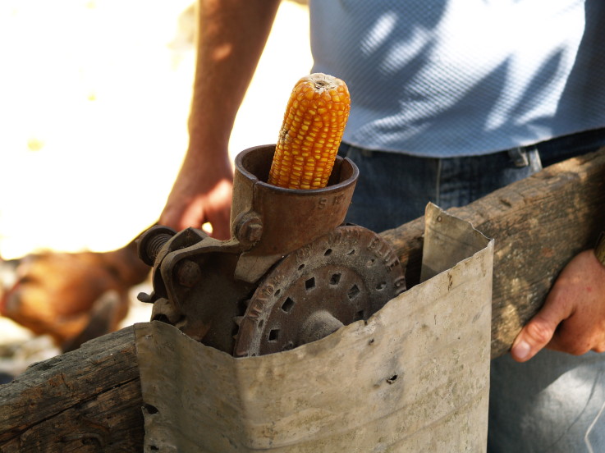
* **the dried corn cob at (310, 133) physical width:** 1.6 in
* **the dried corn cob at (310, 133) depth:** 27.3 in
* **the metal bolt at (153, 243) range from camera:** 30.0 in
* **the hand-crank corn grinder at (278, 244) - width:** 7.6 in
